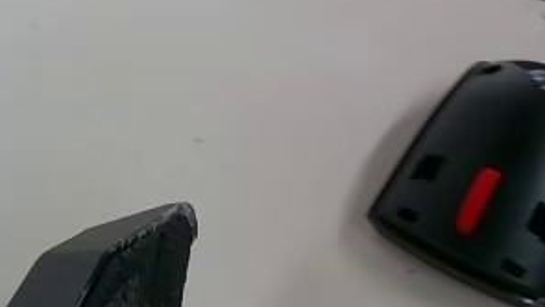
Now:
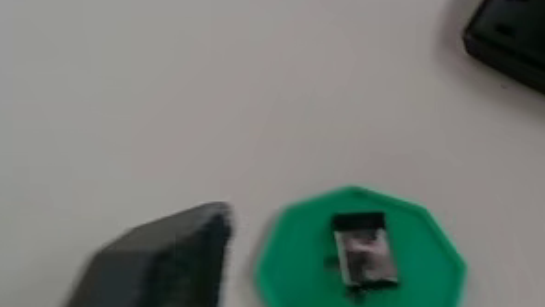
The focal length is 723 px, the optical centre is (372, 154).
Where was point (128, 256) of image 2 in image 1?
on the gripper
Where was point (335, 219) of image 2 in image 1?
out of view
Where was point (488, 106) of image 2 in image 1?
[392, 297]
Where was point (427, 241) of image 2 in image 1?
out of view
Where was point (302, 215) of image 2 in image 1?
out of view
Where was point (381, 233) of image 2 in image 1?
out of view
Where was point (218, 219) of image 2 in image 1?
on the gripper
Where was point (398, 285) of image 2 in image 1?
out of view
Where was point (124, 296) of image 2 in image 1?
on the gripper
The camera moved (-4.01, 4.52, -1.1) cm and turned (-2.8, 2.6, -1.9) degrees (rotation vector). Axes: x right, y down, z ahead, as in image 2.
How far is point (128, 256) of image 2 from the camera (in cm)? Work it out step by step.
In image 1: it moves with the camera, so can't triangulate
Depth ≈ 7.6 cm
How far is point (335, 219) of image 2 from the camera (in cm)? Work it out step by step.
In image 1: out of view, so can't triangulate
Depth ≈ 17.3 cm
